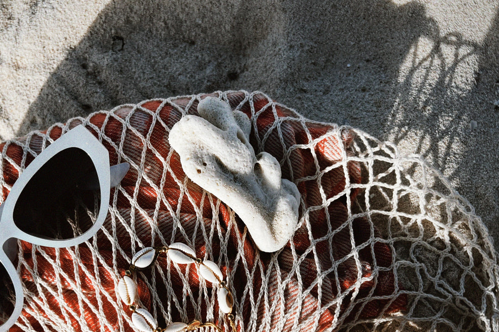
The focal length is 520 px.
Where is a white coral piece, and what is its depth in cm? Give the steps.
Pixel: (237, 171)
Endpoints: (191, 115), (288, 239)
Apparent size = sqrt((288 - 191)^2 + (239 - 115)^2) = 157 px
Physical size ≈ 8.9 cm
Depth = focal length * physical size / apparent size = 520 * 8.9 / 157 = 29.5 cm
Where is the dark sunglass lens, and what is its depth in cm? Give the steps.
Pixel: (60, 197)
Endpoints: (31, 234), (90, 157)
Apparent size = sqrt((90 - 31)^2 + (234 - 157)^2) = 97 px
Physical size ≈ 5.5 cm
Depth = focal length * physical size / apparent size = 520 * 5.5 / 97 = 29.5 cm
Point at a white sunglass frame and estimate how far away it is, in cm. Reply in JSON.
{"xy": [8, 237], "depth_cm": 28.9}
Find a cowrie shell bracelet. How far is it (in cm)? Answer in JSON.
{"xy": [182, 327], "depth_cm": 28.4}
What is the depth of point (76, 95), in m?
0.43
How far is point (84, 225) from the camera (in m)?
0.29
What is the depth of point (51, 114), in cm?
43.1
